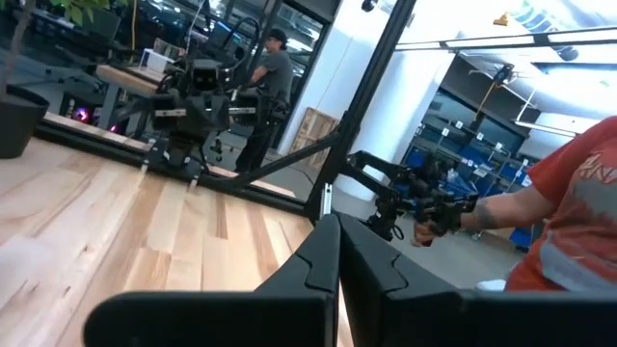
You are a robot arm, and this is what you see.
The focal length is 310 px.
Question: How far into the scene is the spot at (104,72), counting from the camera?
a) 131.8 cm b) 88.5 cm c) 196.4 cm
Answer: c) 196.4 cm

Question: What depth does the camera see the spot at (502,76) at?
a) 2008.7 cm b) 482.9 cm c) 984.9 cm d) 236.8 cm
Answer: b) 482.9 cm

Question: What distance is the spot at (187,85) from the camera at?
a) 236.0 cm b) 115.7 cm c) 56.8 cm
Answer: c) 56.8 cm

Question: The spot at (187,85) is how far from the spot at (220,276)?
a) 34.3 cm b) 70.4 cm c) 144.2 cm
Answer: a) 34.3 cm

